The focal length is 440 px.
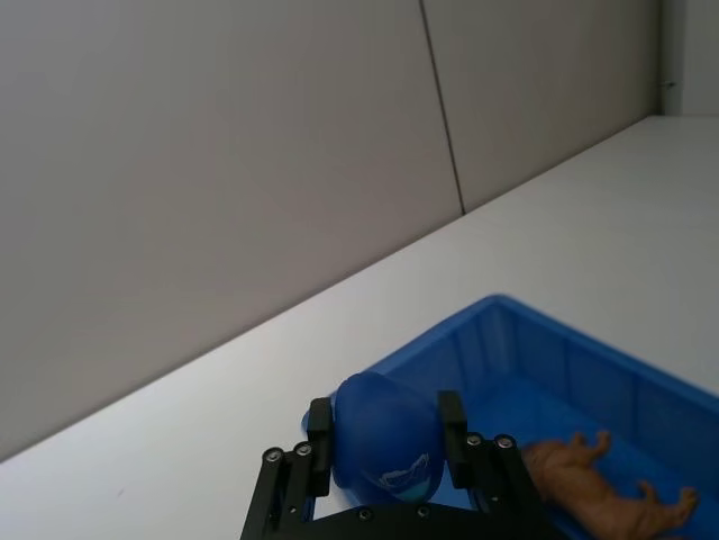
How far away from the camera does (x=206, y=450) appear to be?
0.377m

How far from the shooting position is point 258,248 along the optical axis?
51.4cm

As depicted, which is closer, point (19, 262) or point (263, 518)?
point (263, 518)

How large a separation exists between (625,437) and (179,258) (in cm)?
42.6

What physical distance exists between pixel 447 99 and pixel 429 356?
394 millimetres

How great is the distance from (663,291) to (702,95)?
48.9 cm

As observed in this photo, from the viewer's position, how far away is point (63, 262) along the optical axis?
419 millimetres

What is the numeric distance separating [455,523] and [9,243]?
0.447 m

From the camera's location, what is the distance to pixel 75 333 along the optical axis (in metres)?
0.441

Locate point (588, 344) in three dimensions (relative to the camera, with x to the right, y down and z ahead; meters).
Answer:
(0.138, 0.050, 0.268)

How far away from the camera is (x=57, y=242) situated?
1.353 ft

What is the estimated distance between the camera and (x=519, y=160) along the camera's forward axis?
0.670 m

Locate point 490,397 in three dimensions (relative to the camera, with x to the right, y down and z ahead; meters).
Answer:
(0.099, 0.103, 0.340)

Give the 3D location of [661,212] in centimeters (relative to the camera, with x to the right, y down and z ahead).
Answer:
(34.3, -5.8, 50.1)

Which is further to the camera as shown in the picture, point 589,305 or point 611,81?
point 611,81

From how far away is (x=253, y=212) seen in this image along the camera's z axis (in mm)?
499

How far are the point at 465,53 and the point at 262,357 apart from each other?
454 mm

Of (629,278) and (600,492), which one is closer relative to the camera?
(600,492)

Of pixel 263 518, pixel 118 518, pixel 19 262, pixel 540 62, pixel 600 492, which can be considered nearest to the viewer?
pixel 263 518

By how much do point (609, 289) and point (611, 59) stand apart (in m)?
0.468

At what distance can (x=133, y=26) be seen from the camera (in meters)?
0.398

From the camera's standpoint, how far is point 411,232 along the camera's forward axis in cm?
61.6

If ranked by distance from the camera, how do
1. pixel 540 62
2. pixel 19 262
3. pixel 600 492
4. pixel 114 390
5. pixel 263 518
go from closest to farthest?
pixel 263 518
pixel 600 492
pixel 19 262
pixel 114 390
pixel 540 62
